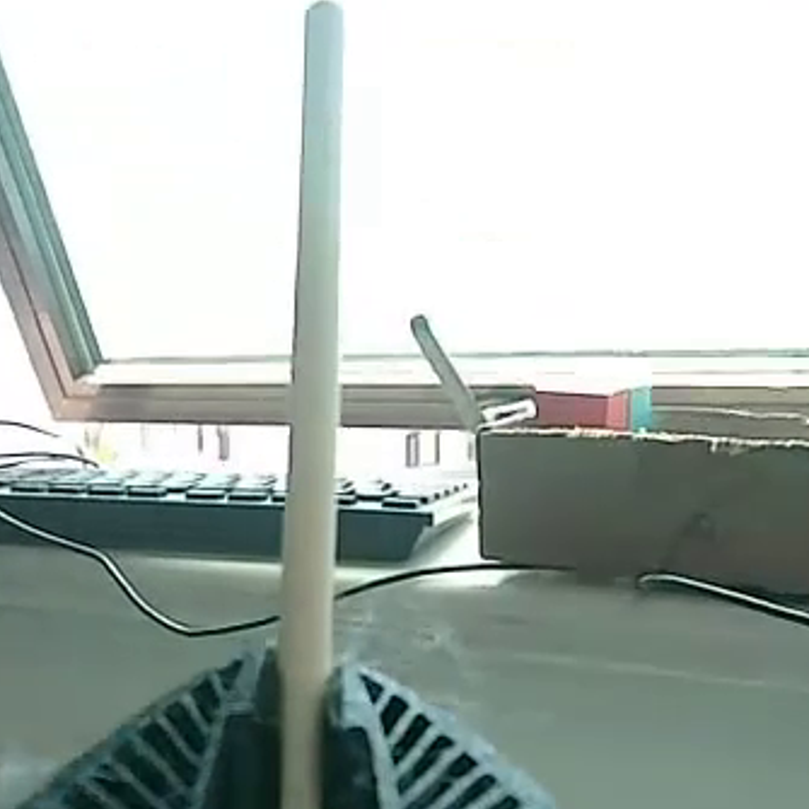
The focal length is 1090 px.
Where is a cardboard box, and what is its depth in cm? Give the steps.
Pixel: (766, 513)
Edges: (763, 593), (768, 443)
Size in the image = sqrt((768 - 763)^2 + (593 - 443)^2) = 150 px
Real size: about 5.2 cm
Distance from the camera = focal length * real size / size in the image = 1090 * 5.2 / 150 = 37.8 cm
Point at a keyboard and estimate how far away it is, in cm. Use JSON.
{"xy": [32, 498], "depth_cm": 48.4}
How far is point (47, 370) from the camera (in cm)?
89.1
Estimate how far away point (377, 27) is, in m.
0.74
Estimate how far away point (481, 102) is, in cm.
74.3
